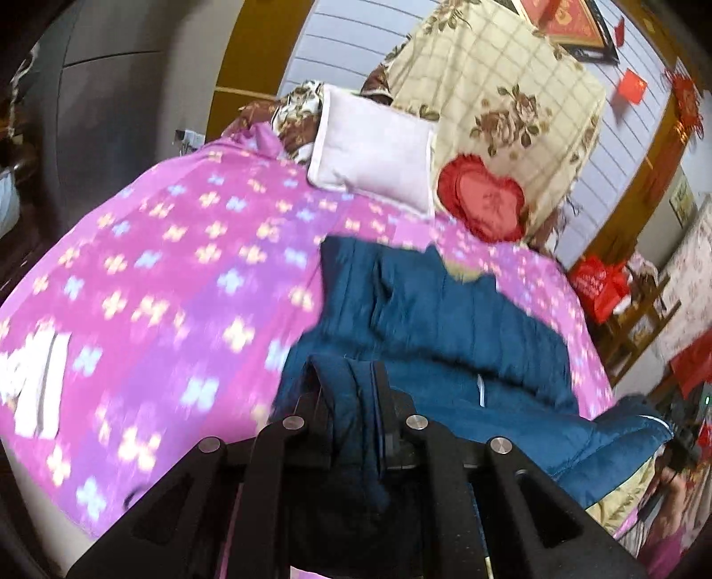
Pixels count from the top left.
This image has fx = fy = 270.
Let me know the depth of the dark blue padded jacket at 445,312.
Roughly 0.375 meters.
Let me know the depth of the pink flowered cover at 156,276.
Roughly 0.309 meters.
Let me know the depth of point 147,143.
Roughly 1.000 meters.
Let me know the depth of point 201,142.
Roughly 1.082 meters.
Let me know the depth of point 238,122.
Roughly 0.702 meters.
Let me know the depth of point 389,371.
Roughly 0.325 meters.
